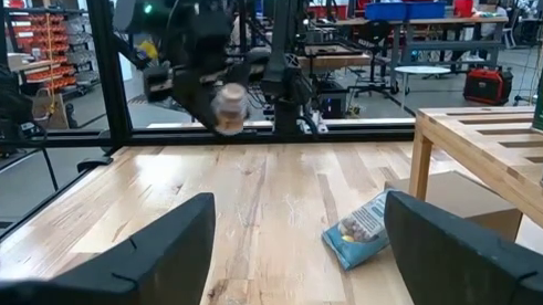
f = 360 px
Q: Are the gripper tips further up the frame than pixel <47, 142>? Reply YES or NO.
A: NO.
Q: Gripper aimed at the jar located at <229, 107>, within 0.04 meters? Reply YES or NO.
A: NO
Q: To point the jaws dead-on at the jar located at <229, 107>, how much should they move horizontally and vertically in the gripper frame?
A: 0.062 meters left, 0.051 meters down.
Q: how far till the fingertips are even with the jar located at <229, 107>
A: 0.358 meters.
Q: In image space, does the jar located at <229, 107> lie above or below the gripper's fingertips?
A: Above.
